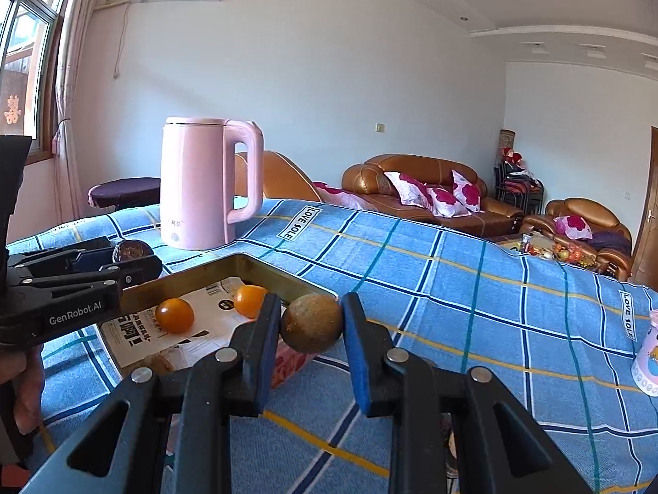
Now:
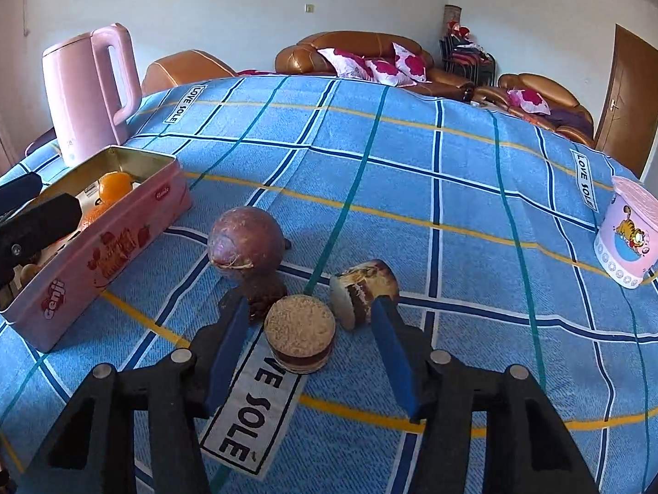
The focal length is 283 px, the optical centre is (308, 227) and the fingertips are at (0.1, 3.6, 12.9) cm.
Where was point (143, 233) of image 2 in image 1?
[301, 359]
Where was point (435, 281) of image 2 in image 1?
[530, 410]
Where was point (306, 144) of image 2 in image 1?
[426, 294]
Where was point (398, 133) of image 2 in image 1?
[494, 289]
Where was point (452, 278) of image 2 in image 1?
[540, 407]
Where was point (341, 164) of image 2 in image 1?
[455, 315]
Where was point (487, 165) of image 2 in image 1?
[558, 315]
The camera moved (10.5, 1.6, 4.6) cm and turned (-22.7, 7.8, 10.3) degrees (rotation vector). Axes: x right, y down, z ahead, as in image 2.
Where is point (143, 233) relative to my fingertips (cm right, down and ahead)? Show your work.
Same point in image 1: (301, 359)
Lens distortion: too large to triangulate
Estimated depth ≈ 19.7 cm
Right of the camera ≈ -13.1 cm
Down from the camera ≈ 0.4 cm
From the fingertips = (right, down, depth) - fingertips = (-13.1, 0.4, 19.7) - (0.1, 3.6, 12.9) = (-13.2, -3.2, 6.8) cm
Is that point where the fingertips would close? no
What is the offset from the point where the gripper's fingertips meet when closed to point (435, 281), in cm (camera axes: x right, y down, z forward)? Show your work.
Same point in image 1: (530, 410)
Lens distortion: too large to triangulate
Estimated depth ≈ 17.3 cm
Right of the camera ≈ 8.5 cm
Down from the camera ≈ 3.6 cm
From the fingertips = (right, down, depth) - fingertips = (8.5, 3.6, 17.3) - (0.1, 3.6, 12.9) = (8.4, 0.0, 4.4) cm
Is that point where the fingertips would close? no
